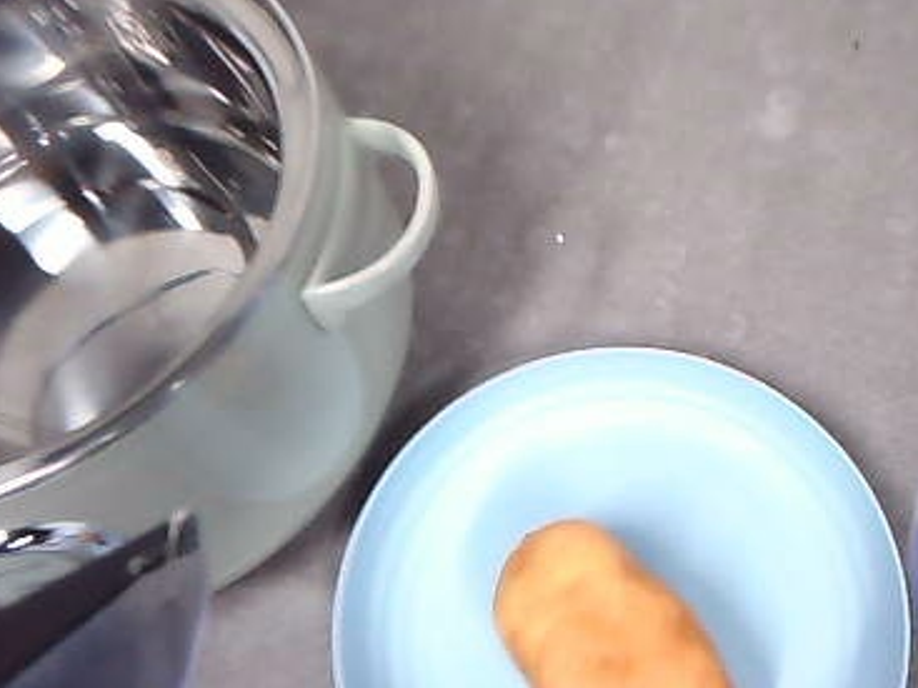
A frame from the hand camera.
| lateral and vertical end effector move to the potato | 1.7 cm right and 14.9 cm down |
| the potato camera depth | 35.4 cm |
